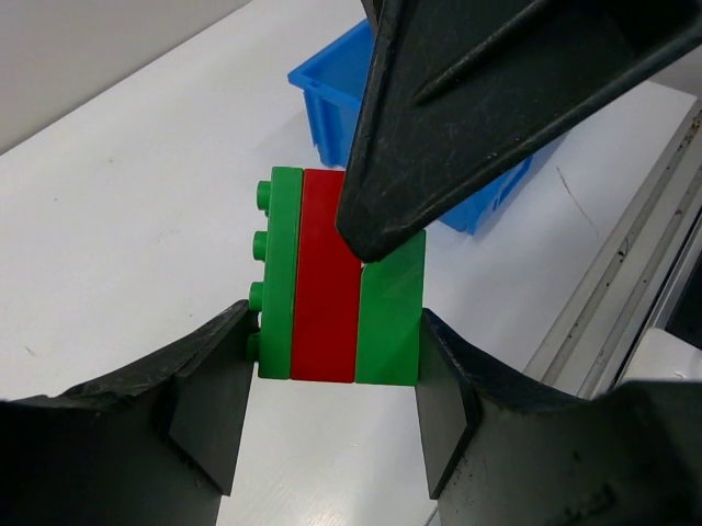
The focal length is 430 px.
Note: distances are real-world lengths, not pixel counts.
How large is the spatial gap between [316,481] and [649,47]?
0.107m

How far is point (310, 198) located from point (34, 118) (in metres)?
0.651

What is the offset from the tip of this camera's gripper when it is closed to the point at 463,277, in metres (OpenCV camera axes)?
(0.117, -0.006, 0.276)

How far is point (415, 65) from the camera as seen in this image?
9.0 centimetres

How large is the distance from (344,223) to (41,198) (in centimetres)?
58.6

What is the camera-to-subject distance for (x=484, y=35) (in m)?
0.083

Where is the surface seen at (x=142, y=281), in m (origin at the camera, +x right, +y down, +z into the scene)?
(-0.221, 0.015, 0.452)

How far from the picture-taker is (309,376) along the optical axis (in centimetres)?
8.5

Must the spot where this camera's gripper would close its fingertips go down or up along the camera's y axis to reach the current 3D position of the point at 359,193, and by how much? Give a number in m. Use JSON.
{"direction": "up", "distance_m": 0.033}

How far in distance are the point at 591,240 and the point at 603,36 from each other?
1.376 ft

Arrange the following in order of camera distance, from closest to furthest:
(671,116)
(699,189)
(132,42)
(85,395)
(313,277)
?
(85,395), (313,277), (699,189), (671,116), (132,42)

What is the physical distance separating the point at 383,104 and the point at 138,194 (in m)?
0.509

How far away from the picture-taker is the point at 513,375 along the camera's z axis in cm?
9.0

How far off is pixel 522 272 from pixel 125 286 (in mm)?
408

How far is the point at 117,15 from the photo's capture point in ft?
1.980

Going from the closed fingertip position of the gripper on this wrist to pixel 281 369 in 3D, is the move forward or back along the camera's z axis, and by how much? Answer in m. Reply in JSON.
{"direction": "back", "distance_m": 0.062}

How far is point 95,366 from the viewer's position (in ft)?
1.324

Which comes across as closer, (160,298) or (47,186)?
(160,298)

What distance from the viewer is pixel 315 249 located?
134mm

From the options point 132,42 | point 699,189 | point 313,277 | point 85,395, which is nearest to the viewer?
point 85,395

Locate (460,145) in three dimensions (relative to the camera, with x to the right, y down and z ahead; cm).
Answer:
(2.2, -2.5, 8.8)

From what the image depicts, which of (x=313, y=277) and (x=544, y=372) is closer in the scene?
(x=313, y=277)

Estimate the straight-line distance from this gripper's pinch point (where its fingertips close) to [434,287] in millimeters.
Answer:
286

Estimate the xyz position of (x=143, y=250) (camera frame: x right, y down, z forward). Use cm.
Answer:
(-23.1, -1.8, 47.5)

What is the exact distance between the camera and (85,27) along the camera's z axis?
1.902ft

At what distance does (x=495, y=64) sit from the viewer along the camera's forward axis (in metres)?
0.084

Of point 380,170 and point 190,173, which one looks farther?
point 190,173
